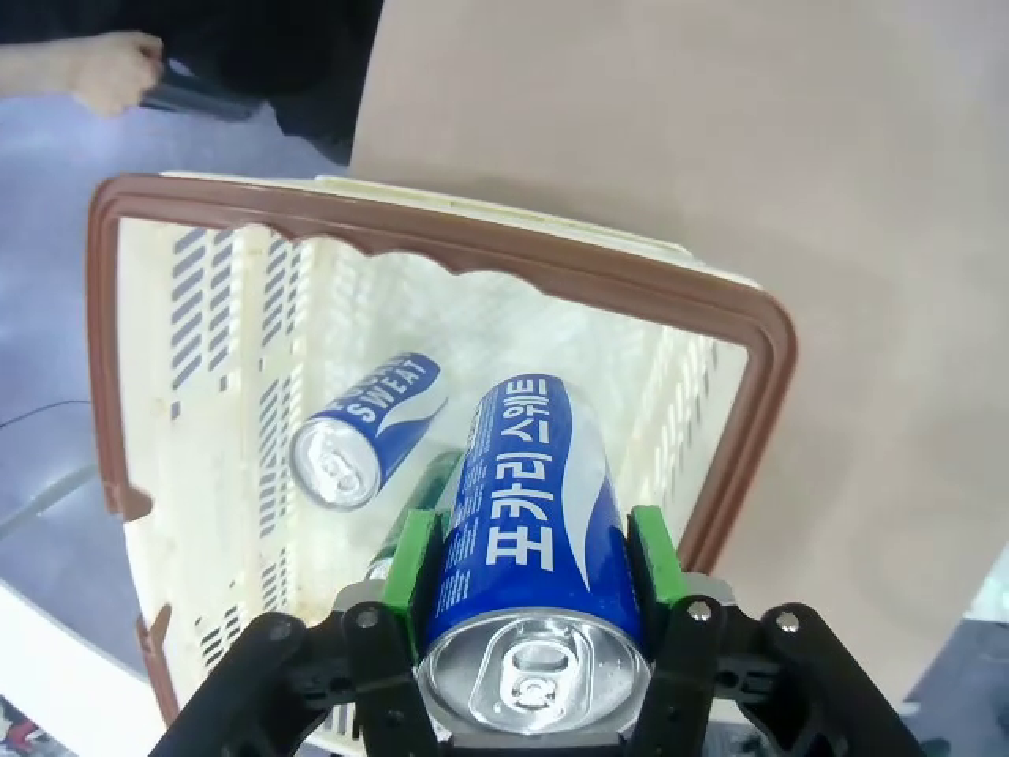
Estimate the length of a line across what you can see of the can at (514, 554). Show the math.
Physical span ≈ 4.2 cm
Endpoints: (445, 554), (626, 554)
Apparent span = 626 − 445 = 181 px
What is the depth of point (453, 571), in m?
0.12
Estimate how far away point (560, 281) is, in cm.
15.3
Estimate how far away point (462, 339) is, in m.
0.37
